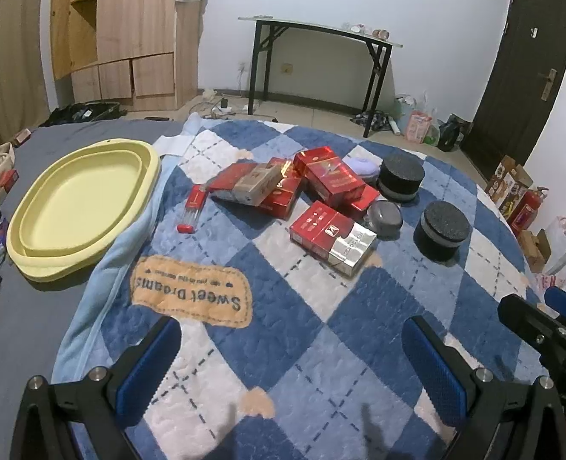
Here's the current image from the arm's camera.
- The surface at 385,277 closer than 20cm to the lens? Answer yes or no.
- no
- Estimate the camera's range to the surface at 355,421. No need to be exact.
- 17cm
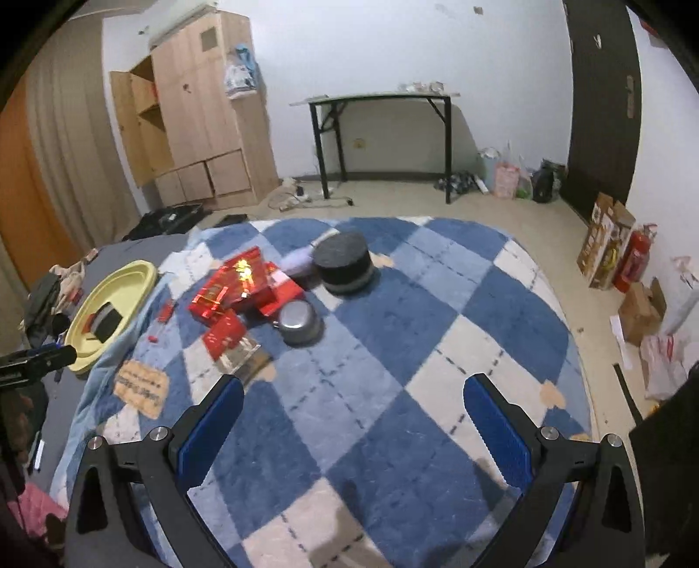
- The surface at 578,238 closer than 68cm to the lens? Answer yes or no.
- no
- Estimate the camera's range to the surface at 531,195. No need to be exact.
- 162cm
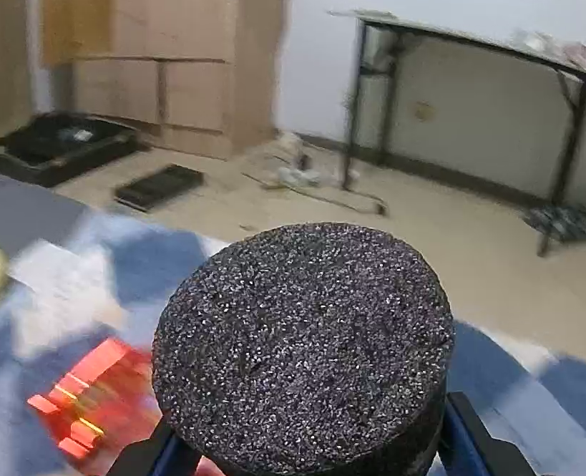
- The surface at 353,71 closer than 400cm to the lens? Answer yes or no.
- yes
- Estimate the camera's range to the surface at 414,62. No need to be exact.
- 194cm
